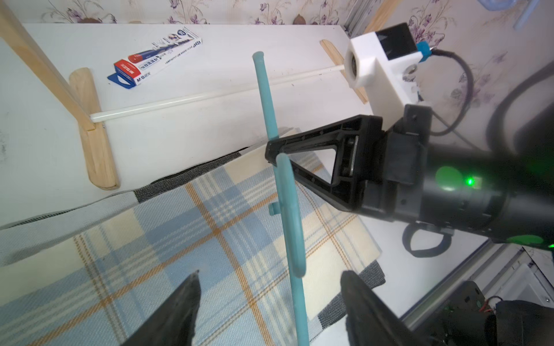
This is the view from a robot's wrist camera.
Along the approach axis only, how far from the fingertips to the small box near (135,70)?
34.2cm
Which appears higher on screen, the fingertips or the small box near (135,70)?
the small box near (135,70)
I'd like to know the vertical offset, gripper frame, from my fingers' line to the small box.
8.1cm up
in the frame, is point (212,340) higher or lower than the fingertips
lower
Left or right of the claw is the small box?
left
